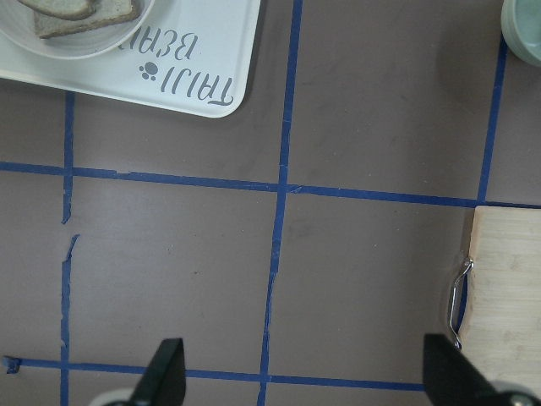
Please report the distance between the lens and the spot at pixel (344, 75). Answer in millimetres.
approximately 438 millimetres
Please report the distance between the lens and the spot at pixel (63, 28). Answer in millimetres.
approximately 408 millimetres
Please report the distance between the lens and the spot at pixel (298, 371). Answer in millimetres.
approximately 486 millimetres
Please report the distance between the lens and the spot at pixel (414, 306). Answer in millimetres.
approximately 478 millimetres
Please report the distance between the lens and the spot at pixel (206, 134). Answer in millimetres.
approximately 443 millimetres
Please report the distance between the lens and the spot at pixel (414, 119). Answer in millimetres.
approximately 447 millimetres
